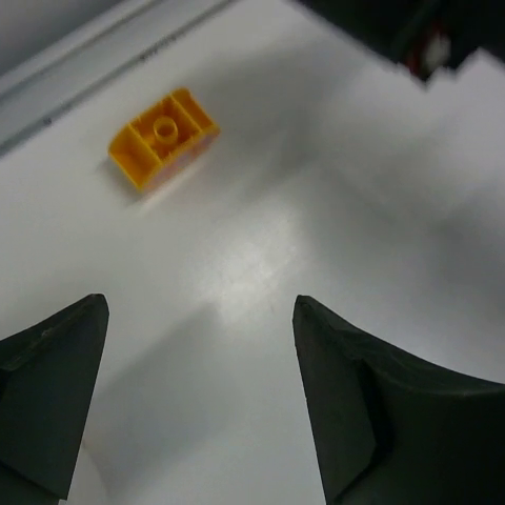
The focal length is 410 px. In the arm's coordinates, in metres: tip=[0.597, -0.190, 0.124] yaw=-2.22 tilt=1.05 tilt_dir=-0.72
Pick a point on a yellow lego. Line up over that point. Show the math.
Yellow lego: at (161, 141)
Going straight down, the gripper lands at: (184, 313)
Offset right in the picture ≈ -0.016 m
Offset up in the picture ≈ 0.096 m
Picture right, in the arm's axes = (cos(yaw), sin(yaw)) = (cos(-2.22), sin(-2.22)) = (-0.605, -0.797)
Picture up, in the arm's axes = (-sin(yaw), cos(yaw)) = (0.797, -0.605)
Move = offset right × picture right + offset up × picture up = -0.016 × (-0.605, -0.797) + 0.096 × (0.797, -0.605) = (0.086, -0.045) m
Goal = tip + move = (0.597, -0.190) + (0.086, -0.045) = (0.683, -0.235) m
Distance to move = √(0.086² + (-0.045)²) = 0.097 m
Lined up before moving (within 0.02 m)? 0.097 ≥ 0.02, so no
